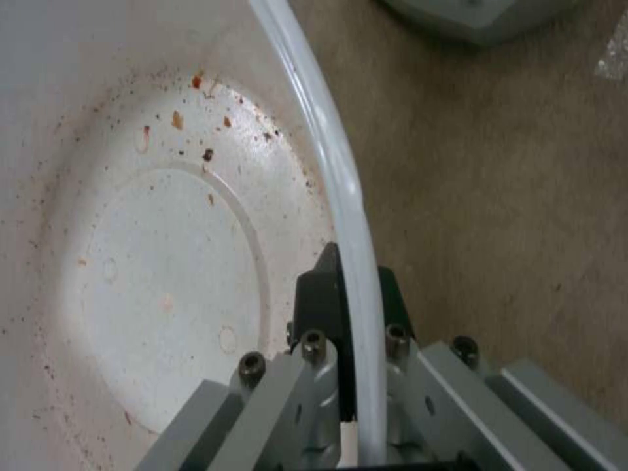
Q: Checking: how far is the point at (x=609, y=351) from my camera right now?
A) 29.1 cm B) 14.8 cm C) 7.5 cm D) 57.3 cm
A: D) 57.3 cm
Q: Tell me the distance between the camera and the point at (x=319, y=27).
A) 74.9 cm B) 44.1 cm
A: A) 74.9 cm
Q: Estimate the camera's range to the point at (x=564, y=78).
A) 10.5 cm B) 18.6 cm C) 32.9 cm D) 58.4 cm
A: D) 58.4 cm
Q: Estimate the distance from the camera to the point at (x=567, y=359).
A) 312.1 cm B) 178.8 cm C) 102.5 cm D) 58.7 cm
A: D) 58.7 cm
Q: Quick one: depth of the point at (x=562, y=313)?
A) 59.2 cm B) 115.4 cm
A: A) 59.2 cm
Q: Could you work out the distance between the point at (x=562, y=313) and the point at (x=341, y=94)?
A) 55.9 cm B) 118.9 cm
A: A) 55.9 cm
